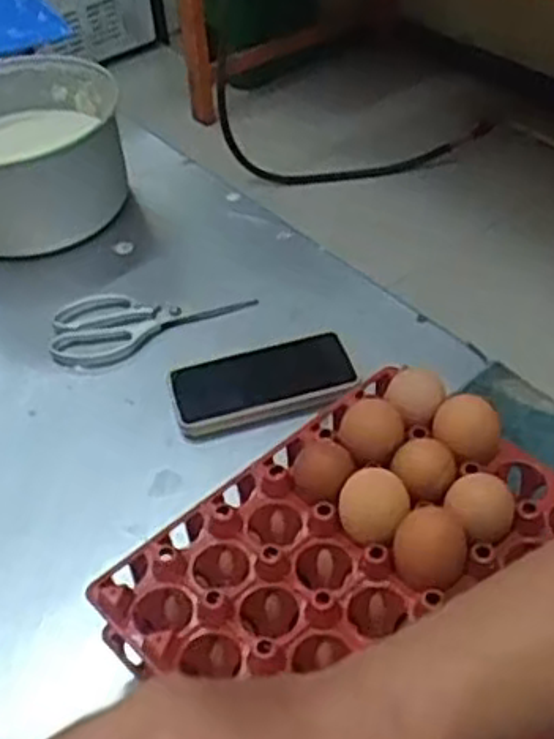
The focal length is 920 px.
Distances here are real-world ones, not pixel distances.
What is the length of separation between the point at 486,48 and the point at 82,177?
1.800 m

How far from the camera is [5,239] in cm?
95.5

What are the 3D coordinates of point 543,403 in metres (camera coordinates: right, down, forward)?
(0.230, 0.029, 0.789)

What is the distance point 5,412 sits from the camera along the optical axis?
828mm

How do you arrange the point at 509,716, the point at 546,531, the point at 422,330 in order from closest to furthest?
the point at 509,716 < the point at 546,531 < the point at 422,330

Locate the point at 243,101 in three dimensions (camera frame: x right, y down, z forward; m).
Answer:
(-0.100, -0.809, 2.781)

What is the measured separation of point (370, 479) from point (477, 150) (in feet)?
7.021

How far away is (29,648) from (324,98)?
2.279 metres

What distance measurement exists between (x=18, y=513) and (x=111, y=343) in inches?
7.61

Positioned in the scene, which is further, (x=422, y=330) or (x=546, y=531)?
(x=422, y=330)

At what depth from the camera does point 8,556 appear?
726 millimetres

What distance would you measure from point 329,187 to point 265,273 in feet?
5.290

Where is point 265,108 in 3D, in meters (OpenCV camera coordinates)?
(-0.033, -0.794, 2.793)

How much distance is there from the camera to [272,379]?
2.674ft

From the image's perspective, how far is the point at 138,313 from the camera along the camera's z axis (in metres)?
0.894

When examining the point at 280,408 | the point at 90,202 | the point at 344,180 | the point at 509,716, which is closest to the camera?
the point at 509,716

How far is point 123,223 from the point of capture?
100.1 centimetres

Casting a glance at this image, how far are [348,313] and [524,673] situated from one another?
566 mm

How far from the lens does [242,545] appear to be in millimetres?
604

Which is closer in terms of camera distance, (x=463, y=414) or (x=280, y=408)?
(x=463, y=414)

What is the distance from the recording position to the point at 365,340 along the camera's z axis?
867 mm

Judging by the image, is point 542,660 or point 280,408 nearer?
point 542,660

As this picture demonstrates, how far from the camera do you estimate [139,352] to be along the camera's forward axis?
0.862 metres
